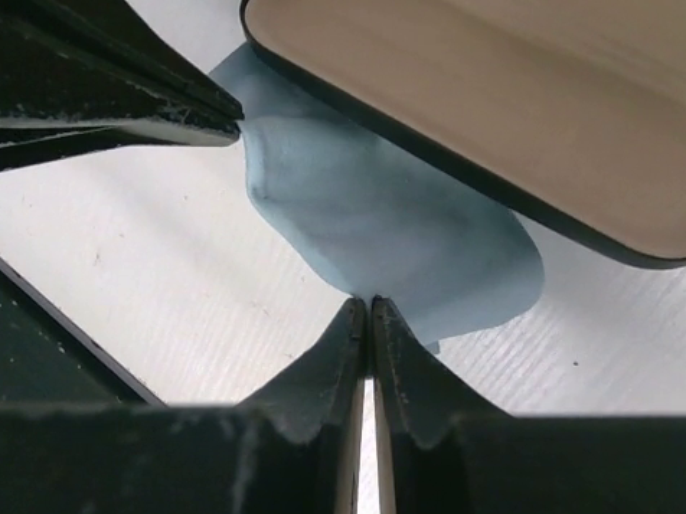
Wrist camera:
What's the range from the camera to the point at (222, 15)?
9.0 in.
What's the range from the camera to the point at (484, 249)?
6.9 in.
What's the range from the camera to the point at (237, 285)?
10.0 in.
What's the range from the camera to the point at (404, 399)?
3.2 in.
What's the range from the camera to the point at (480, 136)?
6.9 in.
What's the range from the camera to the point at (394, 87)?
7.1 in.
